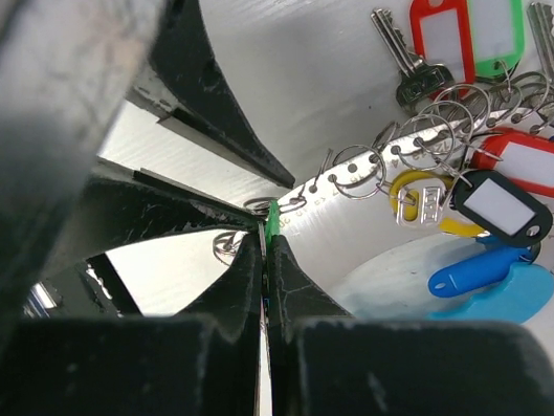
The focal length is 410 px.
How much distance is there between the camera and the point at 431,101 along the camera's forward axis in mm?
178

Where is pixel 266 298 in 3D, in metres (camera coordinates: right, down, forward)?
(-0.002, 0.020, 0.092)

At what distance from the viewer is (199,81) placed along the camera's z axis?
10.4 centimetres

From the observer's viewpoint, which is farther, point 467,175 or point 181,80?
point 467,175

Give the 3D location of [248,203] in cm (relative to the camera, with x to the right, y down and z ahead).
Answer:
(-1.5, -0.2, 22.0)

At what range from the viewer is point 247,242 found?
5.23 inches

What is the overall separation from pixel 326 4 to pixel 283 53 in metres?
0.028

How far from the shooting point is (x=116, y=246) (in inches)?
4.08

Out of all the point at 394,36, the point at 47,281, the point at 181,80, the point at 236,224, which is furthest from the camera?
the point at 47,281

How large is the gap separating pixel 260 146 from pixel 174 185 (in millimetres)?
39

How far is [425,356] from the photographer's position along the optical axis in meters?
0.033

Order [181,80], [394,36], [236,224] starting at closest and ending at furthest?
1. [181,80]
2. [236,224]
3. [394,36]

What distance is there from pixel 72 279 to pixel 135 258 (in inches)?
2.11

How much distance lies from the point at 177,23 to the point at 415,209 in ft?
0.412

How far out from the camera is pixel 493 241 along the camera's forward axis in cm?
19.4

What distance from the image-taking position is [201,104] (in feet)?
0.356

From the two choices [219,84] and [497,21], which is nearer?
[219,84]

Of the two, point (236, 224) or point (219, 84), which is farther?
point (236, 224)

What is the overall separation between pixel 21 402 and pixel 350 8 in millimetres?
183

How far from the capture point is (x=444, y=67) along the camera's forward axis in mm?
172

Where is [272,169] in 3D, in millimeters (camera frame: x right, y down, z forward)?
(-2, -15, 156)

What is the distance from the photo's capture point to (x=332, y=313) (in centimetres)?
8.0

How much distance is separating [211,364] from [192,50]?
0.081 metres
